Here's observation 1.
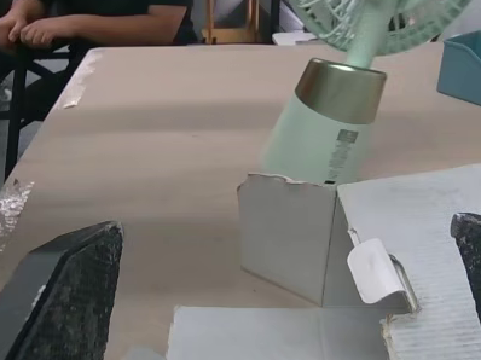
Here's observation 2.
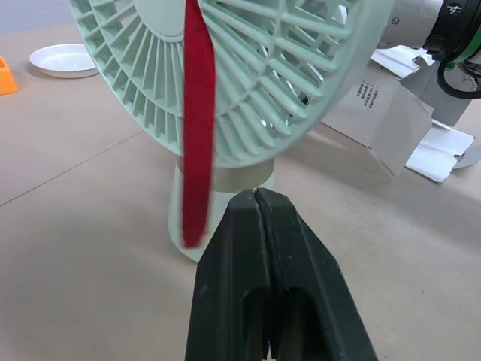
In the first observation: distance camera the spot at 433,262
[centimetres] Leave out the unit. 17.5
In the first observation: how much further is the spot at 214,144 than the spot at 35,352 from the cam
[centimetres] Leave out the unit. 38.4
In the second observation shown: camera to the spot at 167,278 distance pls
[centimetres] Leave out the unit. 19.0
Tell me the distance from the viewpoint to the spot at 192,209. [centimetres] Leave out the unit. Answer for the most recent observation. 8.4
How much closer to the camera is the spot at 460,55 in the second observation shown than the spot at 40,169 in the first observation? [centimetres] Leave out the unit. 16.1
